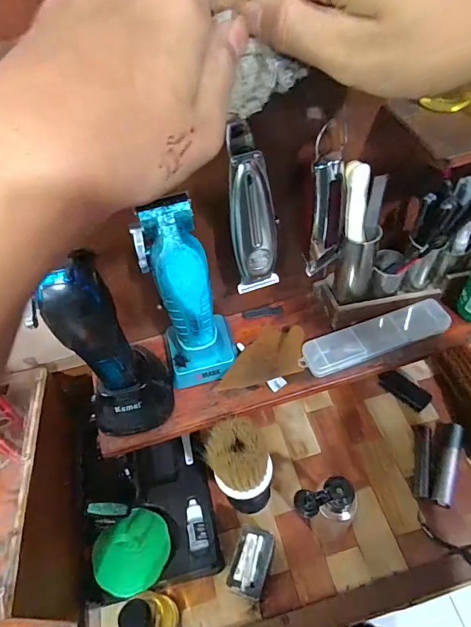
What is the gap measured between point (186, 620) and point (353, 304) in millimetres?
353

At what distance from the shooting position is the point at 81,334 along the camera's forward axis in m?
0.311

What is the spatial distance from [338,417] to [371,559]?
154 millimetres

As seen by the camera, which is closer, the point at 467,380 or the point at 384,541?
the point at 384,541

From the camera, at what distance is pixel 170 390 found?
40.6cm

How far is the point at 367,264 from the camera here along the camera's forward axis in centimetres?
40.2

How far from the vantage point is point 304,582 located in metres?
0.405

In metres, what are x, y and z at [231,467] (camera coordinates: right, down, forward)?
(-0.004, 0.131, 0.343)

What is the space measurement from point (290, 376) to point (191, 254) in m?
0.171

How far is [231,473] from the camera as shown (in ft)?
1.129

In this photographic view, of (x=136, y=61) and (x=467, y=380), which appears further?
(x=467, y=380)

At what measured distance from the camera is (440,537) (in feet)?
1.391

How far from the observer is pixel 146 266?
333 mm

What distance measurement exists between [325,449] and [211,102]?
431 mm

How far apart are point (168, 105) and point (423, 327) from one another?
38.0 centimetres

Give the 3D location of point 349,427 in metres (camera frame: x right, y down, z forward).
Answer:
(0.141, 0.141, 0.501)

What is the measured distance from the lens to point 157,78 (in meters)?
0.128

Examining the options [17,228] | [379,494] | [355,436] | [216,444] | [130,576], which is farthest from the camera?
[355,436]

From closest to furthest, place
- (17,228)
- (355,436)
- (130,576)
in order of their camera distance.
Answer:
(17,228), (130,576), (355,436)

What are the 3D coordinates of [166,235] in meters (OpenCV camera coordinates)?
(-0.053, -0.060, 0.313)

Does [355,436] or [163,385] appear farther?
[355,436]

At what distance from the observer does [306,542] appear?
1.393 feet

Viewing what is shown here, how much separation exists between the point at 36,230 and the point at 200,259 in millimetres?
220
